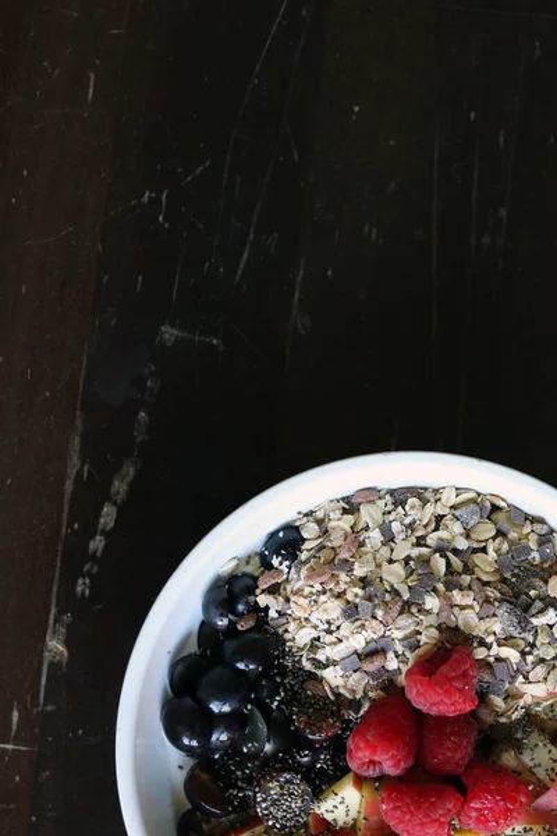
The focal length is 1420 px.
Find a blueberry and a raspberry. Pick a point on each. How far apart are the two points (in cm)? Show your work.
Blueberry: at (185, 726), depth ~ 37.0 cm
Raspberry: at (385, 739), depth ~ 35.9 cm
Gap across the image ~ 5.1 cm
Depth gap = 37.0 - 35.9 = 1.1 cm
Distance = sqrt(gap across the image**2 + depth gap**2) = sqrt(5.1**2 + 1.1**2) = 5.2 cm
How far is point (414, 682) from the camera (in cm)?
35.8
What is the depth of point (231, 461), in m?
0.432
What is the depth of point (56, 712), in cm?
42.5
